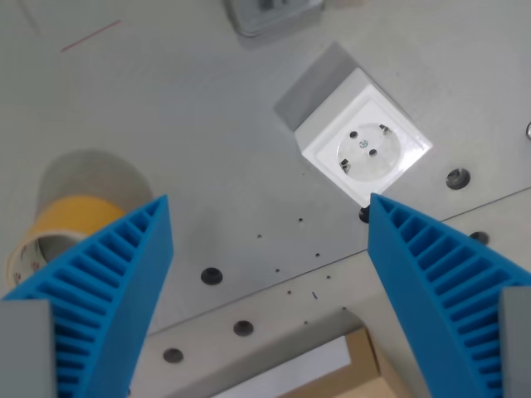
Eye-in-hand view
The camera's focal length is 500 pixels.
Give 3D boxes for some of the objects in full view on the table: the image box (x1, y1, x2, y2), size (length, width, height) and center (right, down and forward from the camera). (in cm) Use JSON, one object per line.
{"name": "white power socket", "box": [295, 68, 432, 207], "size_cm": [6.2, 6.1, 5.1], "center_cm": [6.4, -4.4, 34.2]}

